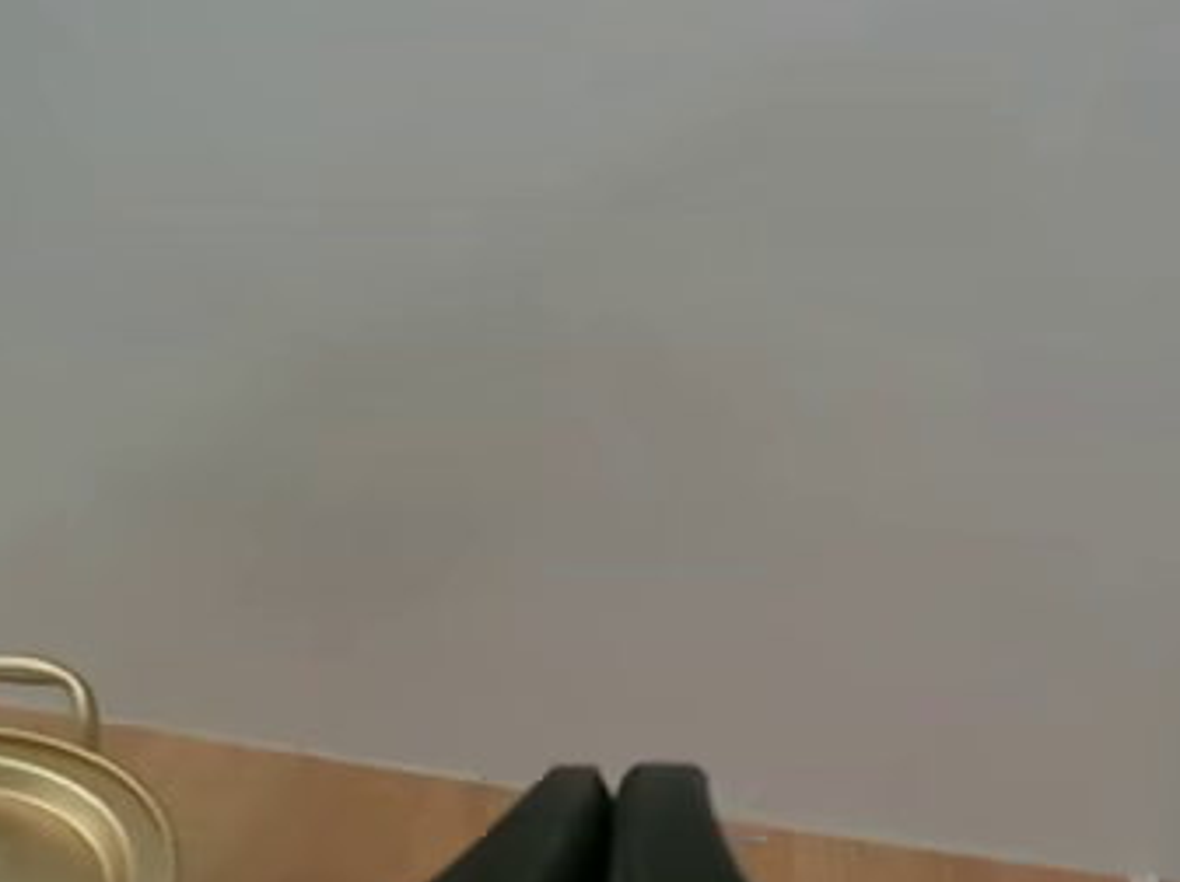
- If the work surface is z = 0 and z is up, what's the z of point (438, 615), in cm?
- about 7.4 cm
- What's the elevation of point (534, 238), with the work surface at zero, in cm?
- about 23.1 cm
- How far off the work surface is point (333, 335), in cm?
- about 18.5 cm
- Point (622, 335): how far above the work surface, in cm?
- about 20.1 cm
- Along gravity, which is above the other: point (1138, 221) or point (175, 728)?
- point (1138, 221)
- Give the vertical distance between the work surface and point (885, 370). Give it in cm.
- about 20.2 cm
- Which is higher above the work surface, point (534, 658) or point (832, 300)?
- point (832, 300)
